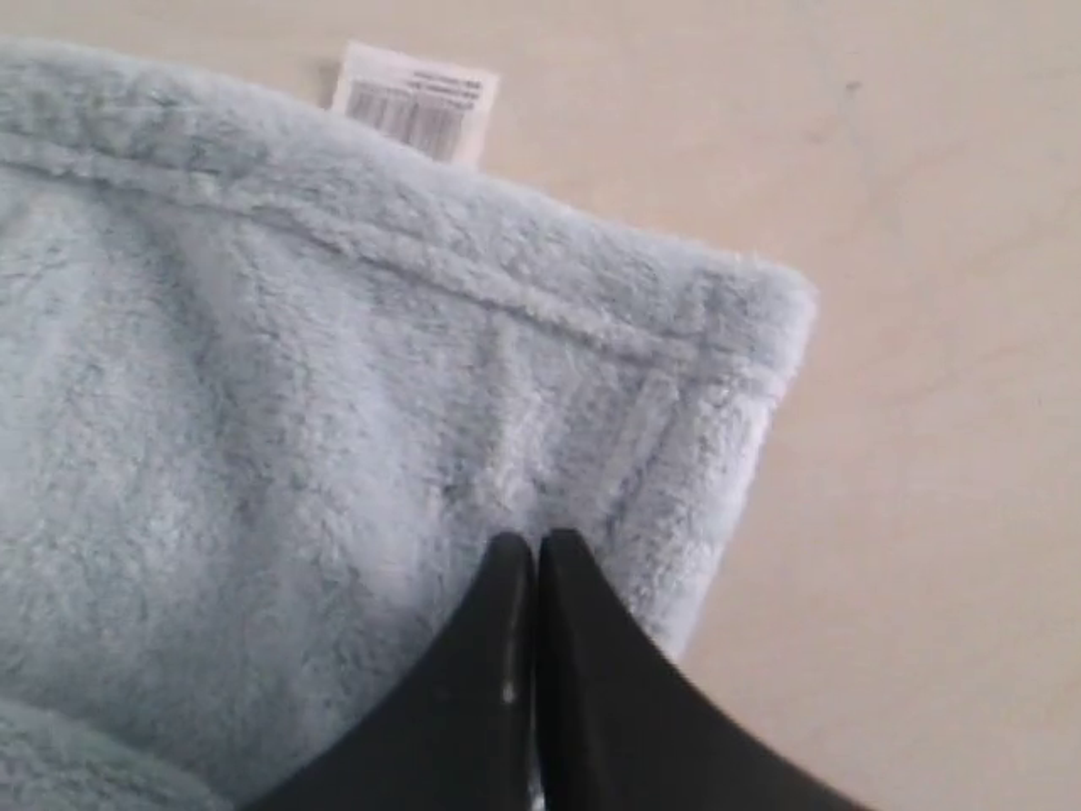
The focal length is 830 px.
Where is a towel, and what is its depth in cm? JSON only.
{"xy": [304, 423], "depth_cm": 13.6}
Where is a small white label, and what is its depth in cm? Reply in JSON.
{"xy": [418, 98], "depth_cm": 16.0}
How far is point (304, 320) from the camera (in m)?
0.140
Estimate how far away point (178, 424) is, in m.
0.143
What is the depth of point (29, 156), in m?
0.154
